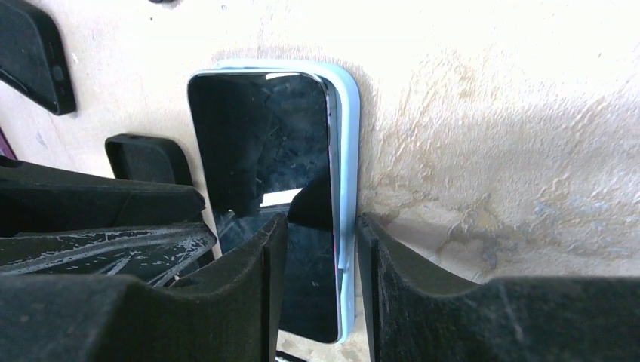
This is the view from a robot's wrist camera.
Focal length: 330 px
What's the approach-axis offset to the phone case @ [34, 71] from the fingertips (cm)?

14.9 cm.

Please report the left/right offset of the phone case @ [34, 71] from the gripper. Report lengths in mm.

Left 228 mm.

